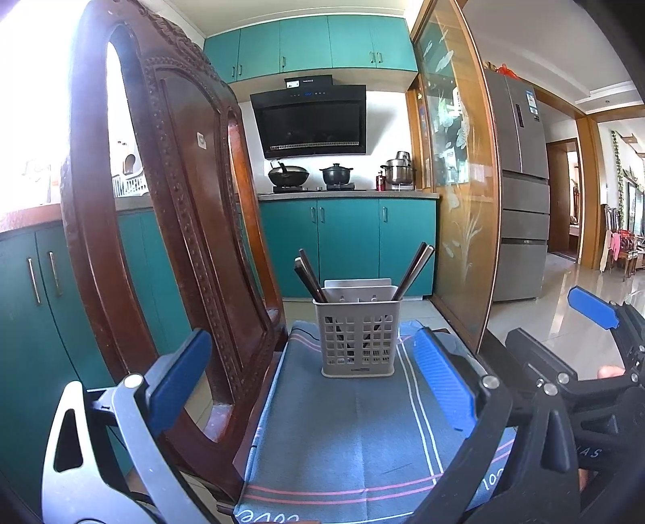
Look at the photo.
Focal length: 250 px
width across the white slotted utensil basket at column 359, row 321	0.13 m.
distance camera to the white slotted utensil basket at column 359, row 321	0.37 m.
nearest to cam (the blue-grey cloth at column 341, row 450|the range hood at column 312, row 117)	The blue-grey cloth.
